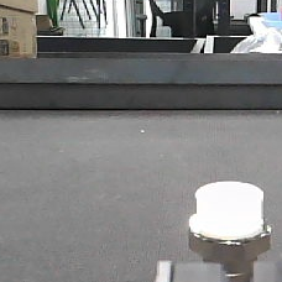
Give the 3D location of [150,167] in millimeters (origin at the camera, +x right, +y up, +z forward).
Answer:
(10, -30, 687)

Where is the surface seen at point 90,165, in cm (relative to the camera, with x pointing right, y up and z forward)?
(-5.5, -2.7, 70.6)

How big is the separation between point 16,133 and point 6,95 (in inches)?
4.61

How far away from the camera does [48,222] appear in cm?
56.8

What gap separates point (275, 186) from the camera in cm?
61.7

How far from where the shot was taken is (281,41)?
1.58 m

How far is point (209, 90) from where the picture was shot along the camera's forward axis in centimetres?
90.3

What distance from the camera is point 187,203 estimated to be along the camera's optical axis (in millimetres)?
586

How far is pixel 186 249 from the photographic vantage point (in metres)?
0.50

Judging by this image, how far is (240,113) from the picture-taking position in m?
0.88

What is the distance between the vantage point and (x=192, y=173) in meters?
0.66

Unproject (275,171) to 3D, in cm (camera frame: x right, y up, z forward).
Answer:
(14.5, -3.3, 65.4)

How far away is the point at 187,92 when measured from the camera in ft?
2.97

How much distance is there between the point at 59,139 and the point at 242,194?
47.3 cm

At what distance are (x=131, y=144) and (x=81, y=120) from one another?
0.13 m
